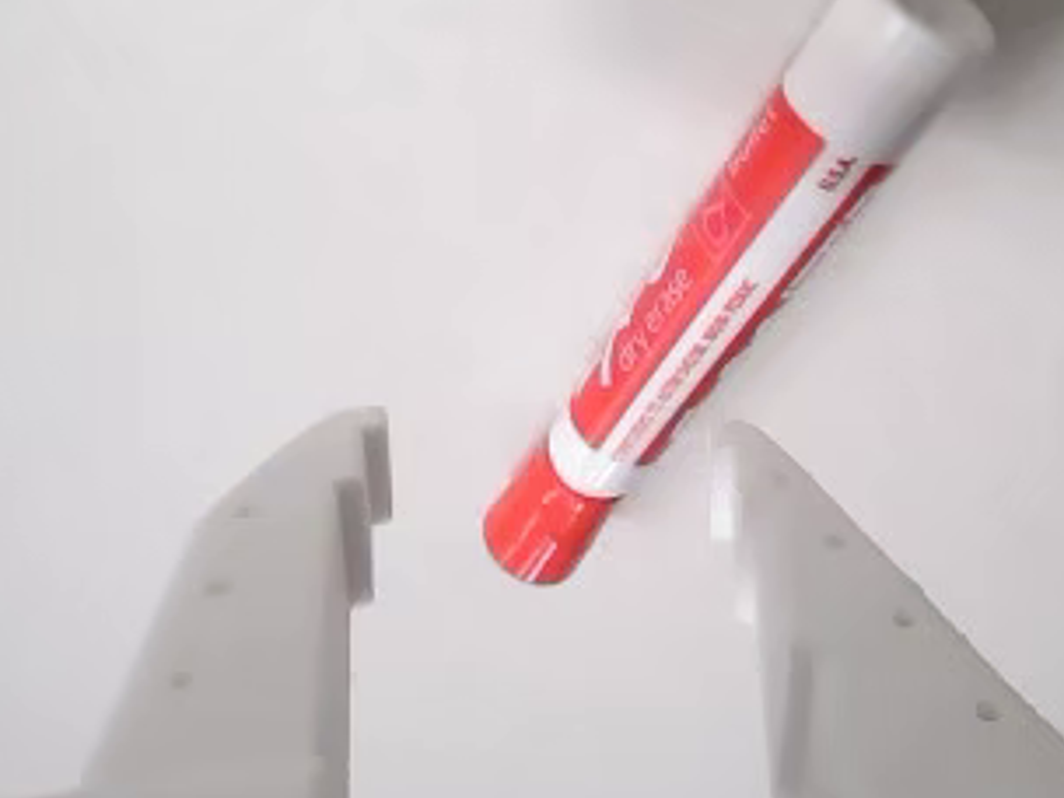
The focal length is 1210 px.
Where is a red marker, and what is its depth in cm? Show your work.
Position in the image: (733, 267)
Edge pixels: (677, 237), (773, 313)
Apparent size = √((773 - 677)² + (313 - 237)²) = 122 px
Actual size ≈ 1.7 cm
Distance from the camera = focal length · actual size / apparent size = 1210 · 1.7 / 122 = 16.9 cm
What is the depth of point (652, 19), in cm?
16.0
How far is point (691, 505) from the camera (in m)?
0.228
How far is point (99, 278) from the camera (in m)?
0.201
